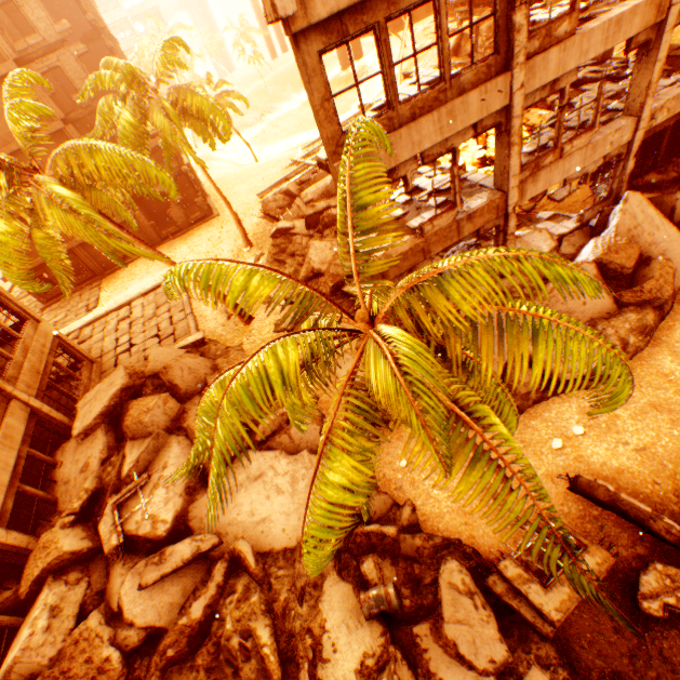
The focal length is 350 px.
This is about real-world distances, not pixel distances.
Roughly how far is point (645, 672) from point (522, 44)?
13156 mm

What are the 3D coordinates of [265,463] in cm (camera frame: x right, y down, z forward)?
(-229, 377, 1058)

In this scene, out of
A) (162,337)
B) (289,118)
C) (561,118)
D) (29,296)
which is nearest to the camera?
(561,118)

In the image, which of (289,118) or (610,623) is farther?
(289,118)

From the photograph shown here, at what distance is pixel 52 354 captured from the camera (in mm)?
15306

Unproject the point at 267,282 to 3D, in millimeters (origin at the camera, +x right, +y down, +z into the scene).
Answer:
(-869, -685, 4127)

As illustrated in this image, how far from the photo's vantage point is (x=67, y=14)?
25.8m

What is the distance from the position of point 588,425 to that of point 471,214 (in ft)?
21.6

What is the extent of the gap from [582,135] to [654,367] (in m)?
7.09

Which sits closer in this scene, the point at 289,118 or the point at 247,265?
the point at 247,265

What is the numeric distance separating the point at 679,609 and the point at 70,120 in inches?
1345

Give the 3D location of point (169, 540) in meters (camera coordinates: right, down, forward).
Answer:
(-4.67, 5.45, 9.42)

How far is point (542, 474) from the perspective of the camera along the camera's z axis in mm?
8894

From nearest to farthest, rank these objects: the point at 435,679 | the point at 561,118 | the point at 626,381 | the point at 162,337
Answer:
the point at 626,381
the point at 435,679
the point at 561,118
the point at 162,337

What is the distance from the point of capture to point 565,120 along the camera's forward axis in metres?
12.1

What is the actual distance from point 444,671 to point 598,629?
327 centimetres

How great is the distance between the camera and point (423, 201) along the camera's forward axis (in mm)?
11492

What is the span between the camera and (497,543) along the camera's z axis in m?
8.41

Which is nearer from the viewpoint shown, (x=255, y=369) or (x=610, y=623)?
(x=255, y=369)

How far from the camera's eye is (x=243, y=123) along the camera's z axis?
55.9 meters

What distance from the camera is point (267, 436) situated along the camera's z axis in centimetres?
1124

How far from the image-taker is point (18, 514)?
12.6 metres

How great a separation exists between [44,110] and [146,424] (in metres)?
9.64
